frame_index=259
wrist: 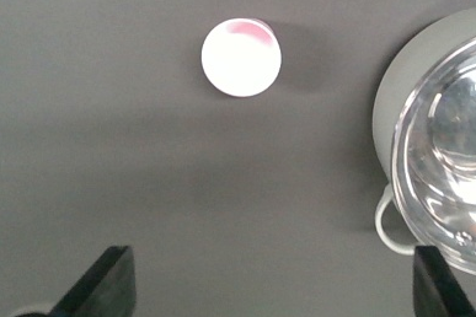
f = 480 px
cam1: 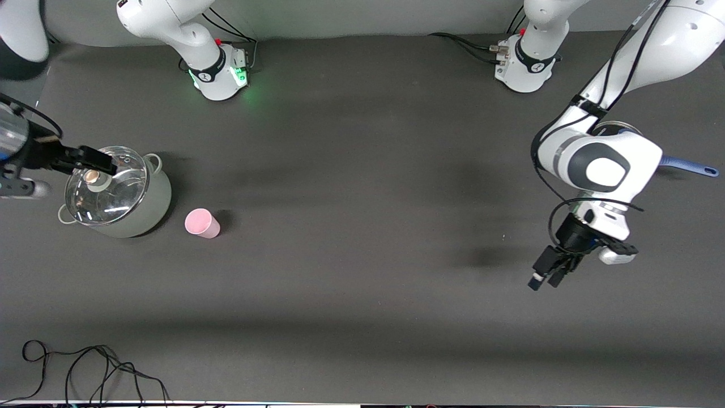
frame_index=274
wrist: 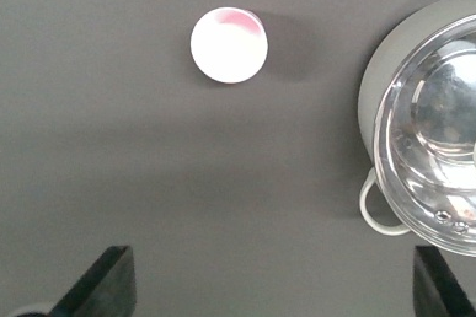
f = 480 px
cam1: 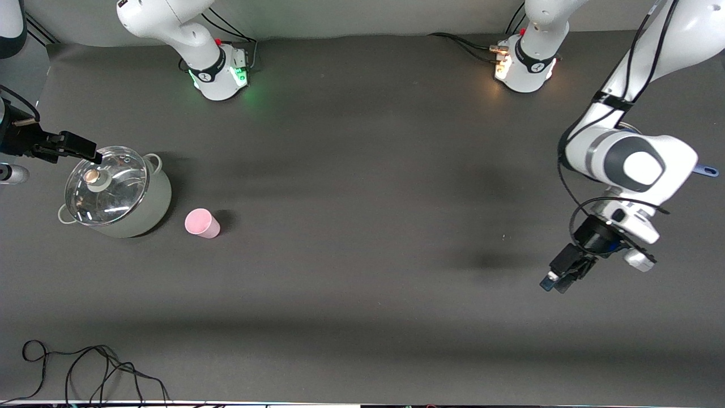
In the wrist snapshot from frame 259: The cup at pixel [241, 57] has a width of eight centimetres.
